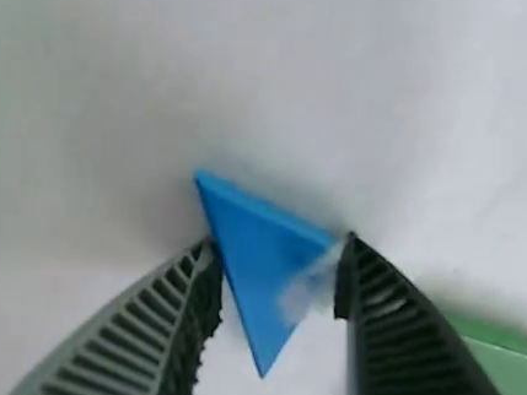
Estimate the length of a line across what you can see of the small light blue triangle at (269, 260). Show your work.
Actual size ≈ 2.5 cm
Edges: (226, 275), (334, 239)
Apparent size = √((334 − 226)² + (275 − 239)²) = 114 px
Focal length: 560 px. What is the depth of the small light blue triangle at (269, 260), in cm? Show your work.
Distance from the camera = focal length × actual size / apparent size = 560 × 2.5 / 114 = 12.3 cm
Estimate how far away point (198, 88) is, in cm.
11.2
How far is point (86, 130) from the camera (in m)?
0.114
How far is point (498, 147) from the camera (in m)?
0.119
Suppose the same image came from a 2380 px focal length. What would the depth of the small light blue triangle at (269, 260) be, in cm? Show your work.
Distance from the camera = focal length × actual size / apparent size = 2380 × 2.5 / 114 = 52.2 cm
